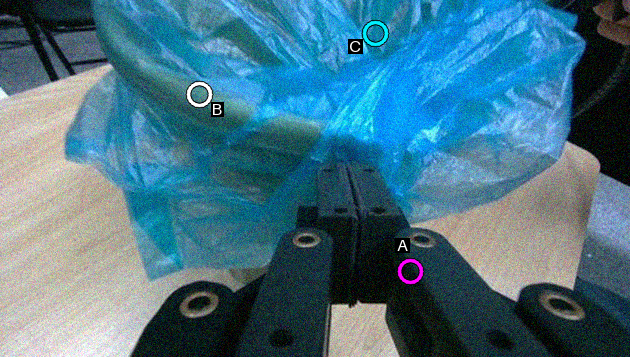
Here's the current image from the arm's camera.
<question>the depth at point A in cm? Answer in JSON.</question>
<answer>{"result_cm": 6.5}</answer>
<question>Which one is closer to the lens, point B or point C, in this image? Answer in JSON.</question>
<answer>{"result": "point B"}</answer>
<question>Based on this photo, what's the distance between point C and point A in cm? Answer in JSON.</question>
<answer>{"result_cm": 15.6}</answer>
